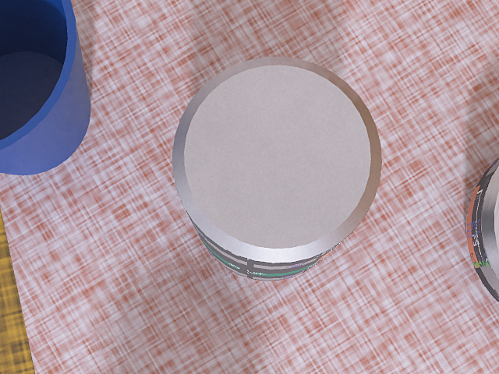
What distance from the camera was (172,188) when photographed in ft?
1.34

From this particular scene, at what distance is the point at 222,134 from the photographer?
288mm

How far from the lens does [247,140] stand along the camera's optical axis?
28.7 centimetres

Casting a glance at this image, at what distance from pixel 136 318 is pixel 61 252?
4.4 centimetres

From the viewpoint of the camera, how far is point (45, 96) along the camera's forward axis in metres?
0.41

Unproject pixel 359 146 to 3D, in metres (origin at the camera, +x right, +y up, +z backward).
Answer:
(0.034, 0.012, -0.287)

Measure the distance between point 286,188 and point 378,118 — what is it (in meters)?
0.14

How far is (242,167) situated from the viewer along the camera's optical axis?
286mm

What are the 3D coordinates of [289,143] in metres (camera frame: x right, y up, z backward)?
(0.012, 0.013, -0.287)

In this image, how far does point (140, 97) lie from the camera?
16.32 inches

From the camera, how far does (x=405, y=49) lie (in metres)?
0.42

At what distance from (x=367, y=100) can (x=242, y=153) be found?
142mm

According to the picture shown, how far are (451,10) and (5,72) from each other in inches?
7.99

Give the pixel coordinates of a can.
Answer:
[275, 165]

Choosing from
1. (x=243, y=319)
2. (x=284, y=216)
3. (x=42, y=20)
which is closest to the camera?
(x=284, y=216)

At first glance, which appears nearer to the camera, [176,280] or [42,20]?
[42,20]

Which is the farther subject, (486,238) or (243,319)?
(243,319)

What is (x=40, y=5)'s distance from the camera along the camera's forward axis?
0.36 m
